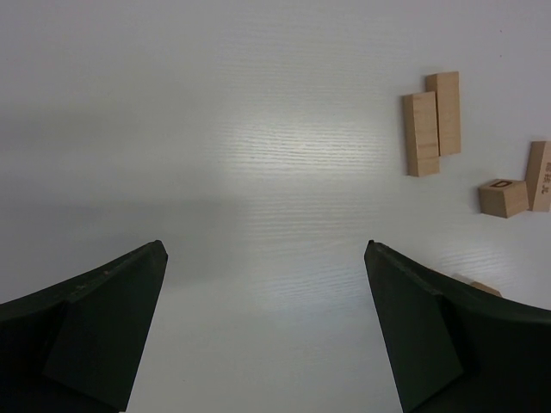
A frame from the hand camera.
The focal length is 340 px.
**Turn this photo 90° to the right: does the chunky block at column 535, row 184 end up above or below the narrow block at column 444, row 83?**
Below.

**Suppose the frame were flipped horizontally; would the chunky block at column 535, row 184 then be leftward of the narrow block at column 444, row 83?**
Yes.

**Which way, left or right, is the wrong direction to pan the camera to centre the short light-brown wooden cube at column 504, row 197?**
Left.

